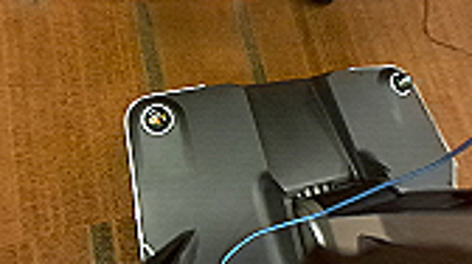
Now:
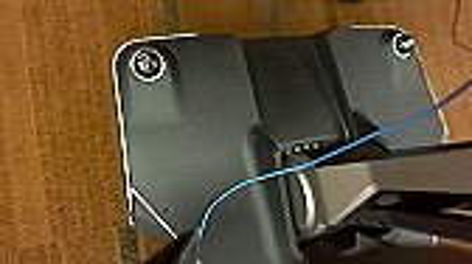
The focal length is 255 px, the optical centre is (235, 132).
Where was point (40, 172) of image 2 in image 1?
[15, 170]
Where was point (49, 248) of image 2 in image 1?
[19, 248]
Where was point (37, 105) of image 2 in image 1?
[16, 106]
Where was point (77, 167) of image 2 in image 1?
[51, 164]
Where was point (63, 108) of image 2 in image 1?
[40, 108]
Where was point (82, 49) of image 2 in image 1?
[61, 54]
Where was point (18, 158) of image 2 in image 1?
out of view
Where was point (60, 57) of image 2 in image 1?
[39, 62]
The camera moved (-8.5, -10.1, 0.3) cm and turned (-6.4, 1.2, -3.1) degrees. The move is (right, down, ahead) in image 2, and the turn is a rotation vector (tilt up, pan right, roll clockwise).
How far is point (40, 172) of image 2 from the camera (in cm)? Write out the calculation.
Match in image 1: (15, 170)
Lens distortion: small
Corrected for the turn = (15, 170) rotated by (6.4, -1.2, 3.1) degrees = (6, 130)
Shift in y = 130 − 172 = -42 px
Pixels from centre = 130 − 132 = -2 px
Depth = (focal length × move down − pixels from centre × move ahead) ÷ shift = (255 × (-10.1) − (-2) × 0.3) ÷ (-42) = (-2575.5 − (-0.6)) ÷ (-42) = -2574.9 ÷ (-42) = 61.3 cm
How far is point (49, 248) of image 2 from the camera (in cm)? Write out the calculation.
Match in image 1: (19, 248)
Lens distortion: small
Corrected for the turn = (19, 248) rotated by (6.4, -1.2, 3.1) degrees = (14, 205)
Shift in y = 205 − 248 = -43 px
Pixels from centre = 205 − 132 = 73 px
Depth = (focal length × move down − pixels from centre × move ahead) ÷ shift = (255 × (-10.1) − 73 × 0.3) ÷ (-43) = (-2575.5 − 21.9) ÷ (-43) = -2597.4 ÷ (-43) = 60.4 cm
